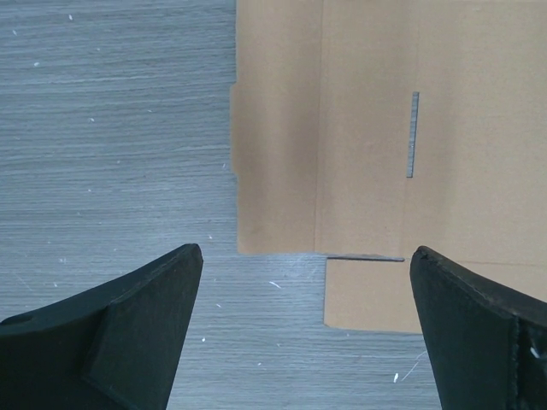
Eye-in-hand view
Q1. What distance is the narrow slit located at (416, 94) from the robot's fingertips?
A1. 16.3cm away.

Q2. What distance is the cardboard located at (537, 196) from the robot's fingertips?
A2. 20.4cm away.

